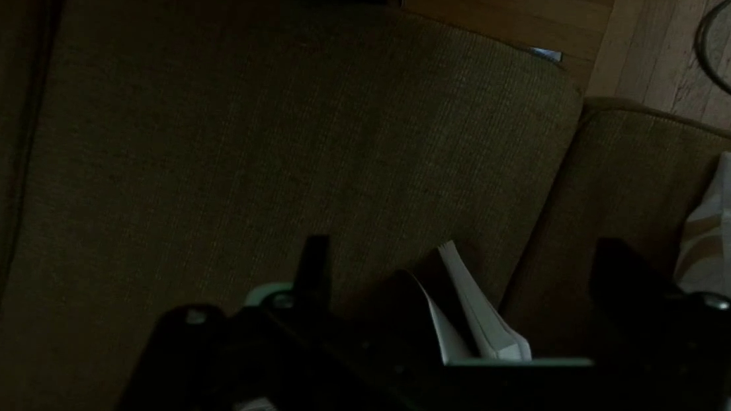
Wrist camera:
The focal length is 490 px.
Where along the depth axis is the point at (586,300), counting from the camera? (in inches)
Answer: 18.1
Depth check: is the point at (328,226) in front of the point at (501,21) from the camera's point of view?
Answer: Yes
How far back from the lens is the point at (95,0)? (in inches)
Answer: 19.2
What distance is the point at (356,220) from the camera at? (in inches)
Answer: 18.6
What's the straight distance from the point at (356,220) over to the point at (95,0)? (in inches)
Answer: 13.5
Next, the distance between the point at (245,90) and the point at (328,226). (in inches)
Answer: 6.1
